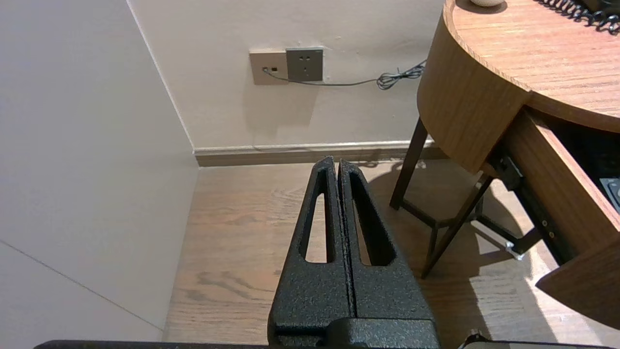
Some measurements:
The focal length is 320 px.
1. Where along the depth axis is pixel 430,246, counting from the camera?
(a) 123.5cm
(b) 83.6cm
b
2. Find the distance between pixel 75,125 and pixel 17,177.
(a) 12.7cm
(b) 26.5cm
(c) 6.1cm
a
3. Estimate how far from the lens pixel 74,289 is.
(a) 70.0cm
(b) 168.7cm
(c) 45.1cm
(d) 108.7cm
c
